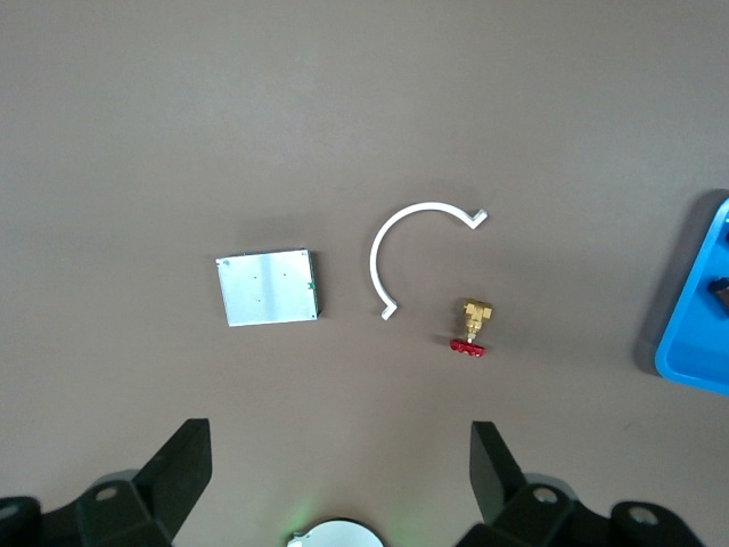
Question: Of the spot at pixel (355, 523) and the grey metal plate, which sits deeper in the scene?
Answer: the spot at pixel (355, 523)

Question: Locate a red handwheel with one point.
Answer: (468, 348)

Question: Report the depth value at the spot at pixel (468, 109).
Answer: ~22.4in

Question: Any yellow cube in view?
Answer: nope

